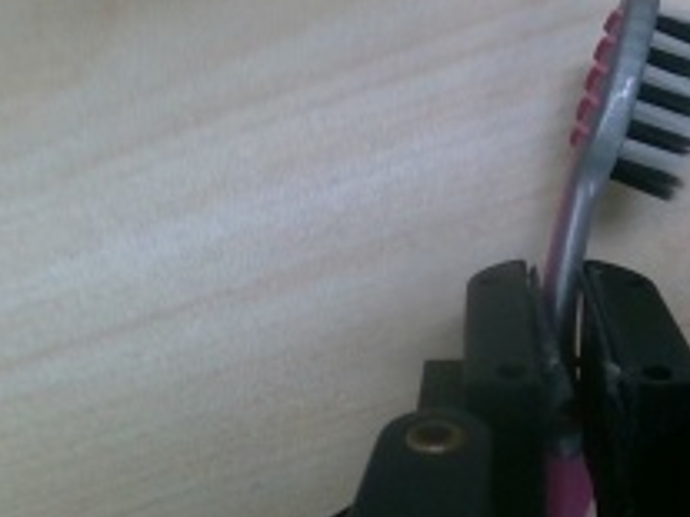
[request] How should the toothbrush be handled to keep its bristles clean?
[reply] Grip it by the handle and keep the bristles from touching the surface.
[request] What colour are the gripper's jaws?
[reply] The gripper's jaws are black.
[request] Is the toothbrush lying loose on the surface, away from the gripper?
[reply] No, the gripper is holding it.
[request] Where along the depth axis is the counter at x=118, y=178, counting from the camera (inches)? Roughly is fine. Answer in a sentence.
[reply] It's roughly 5 in from the lens.
